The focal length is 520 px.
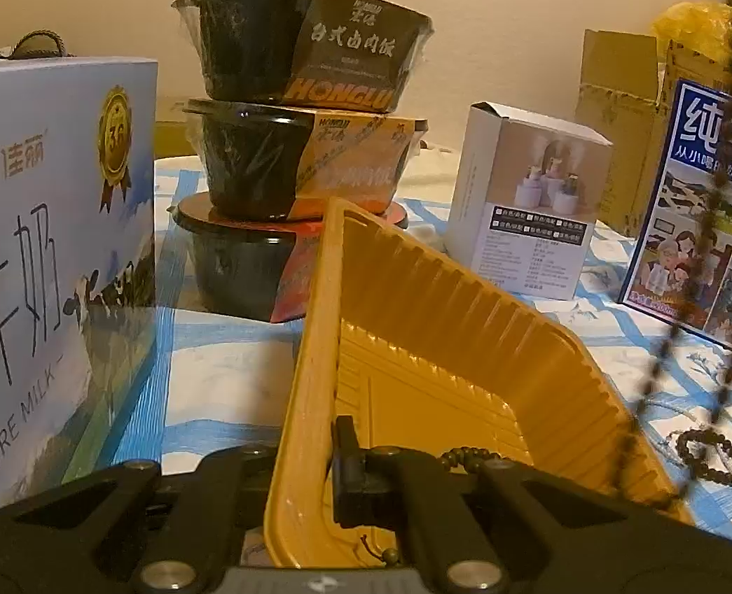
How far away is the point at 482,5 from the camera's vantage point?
117.1 cm

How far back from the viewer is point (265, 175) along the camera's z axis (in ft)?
1.159

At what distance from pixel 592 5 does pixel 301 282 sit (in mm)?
1349

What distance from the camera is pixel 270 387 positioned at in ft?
1.072

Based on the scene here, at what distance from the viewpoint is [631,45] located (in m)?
0.865

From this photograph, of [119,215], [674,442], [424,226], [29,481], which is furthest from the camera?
[424,226]

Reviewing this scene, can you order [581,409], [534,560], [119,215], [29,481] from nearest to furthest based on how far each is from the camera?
[534,560] → [29,481] → [119,215] → [581,409]

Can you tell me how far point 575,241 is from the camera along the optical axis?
0.530 metres

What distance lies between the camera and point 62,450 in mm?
179

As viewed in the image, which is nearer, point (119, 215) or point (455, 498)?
point (455, 498)

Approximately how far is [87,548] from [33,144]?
5.30 inches

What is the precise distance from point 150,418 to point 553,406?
25.7cm

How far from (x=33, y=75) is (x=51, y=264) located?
0.069m

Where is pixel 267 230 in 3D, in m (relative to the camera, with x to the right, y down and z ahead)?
(-0.069, -0.047, 0.362)

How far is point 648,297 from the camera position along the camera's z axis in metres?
0.563

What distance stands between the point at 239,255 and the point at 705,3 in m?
1.586

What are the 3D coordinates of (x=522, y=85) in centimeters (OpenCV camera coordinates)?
(43.3, -57.2, 129.3)

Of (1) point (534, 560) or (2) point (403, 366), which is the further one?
(2) point (403, 366)

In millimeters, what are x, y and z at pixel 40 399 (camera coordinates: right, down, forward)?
(-116, 37, 159)

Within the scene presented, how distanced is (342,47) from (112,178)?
0.653ft

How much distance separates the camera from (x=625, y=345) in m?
0.477

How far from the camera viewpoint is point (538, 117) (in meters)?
0.527

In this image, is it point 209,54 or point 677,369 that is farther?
point 677,369
